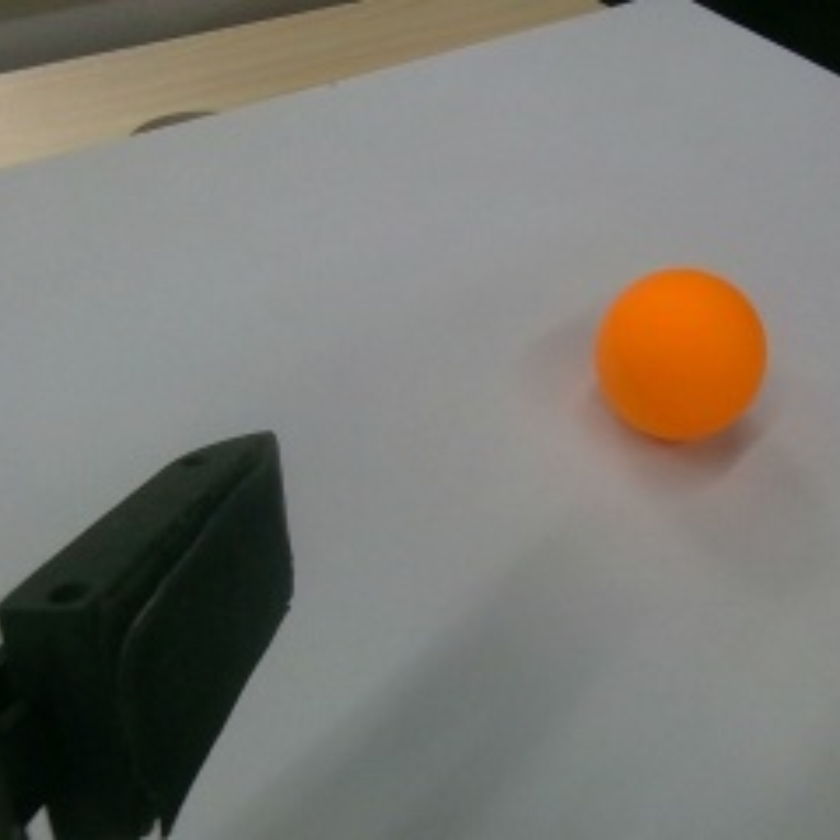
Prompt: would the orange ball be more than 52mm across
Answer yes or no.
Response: no

